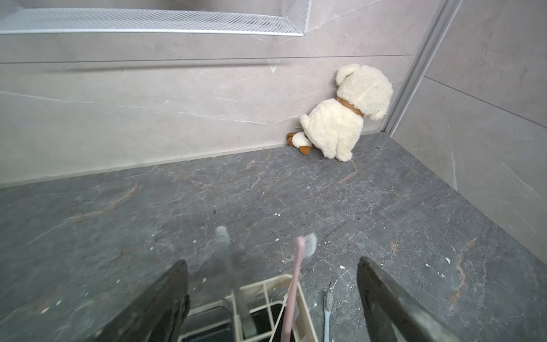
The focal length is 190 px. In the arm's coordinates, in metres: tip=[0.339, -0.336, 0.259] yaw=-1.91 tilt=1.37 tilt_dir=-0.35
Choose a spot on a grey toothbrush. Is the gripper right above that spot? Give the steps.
Grey toothbrush: pixel (225, 251)
Going straight down, the gripper lands: below the image
Offset right in the image ≈ -0.067 m
Offset up in the image ≈ 0.135 m
Image right, in the arm's axes = (cos(yaw), sin(yaw)) = (cos(-1.91), sin(-1.91)) = (-0.333, -0.943)
Image up, in the arm's axes = (-sin(yaw), cos(yaw)) = (0.943, -0.333)
Move = offset right * image right + offset up * image up = -0.067 * (-0.333, -0.943) + 0.135 * (0.943, -0.333) = (0.150, 0.018) m
Target = tip + move = (0.339, -0.336) + (0.150, 0.018) = (0.489, -0.318) m
Length of the move = sqrt(0.150^2 + 0.018^2) = 0.151 m
Lined up (within 0.02 m)? 0.151 >= 0.02, so no
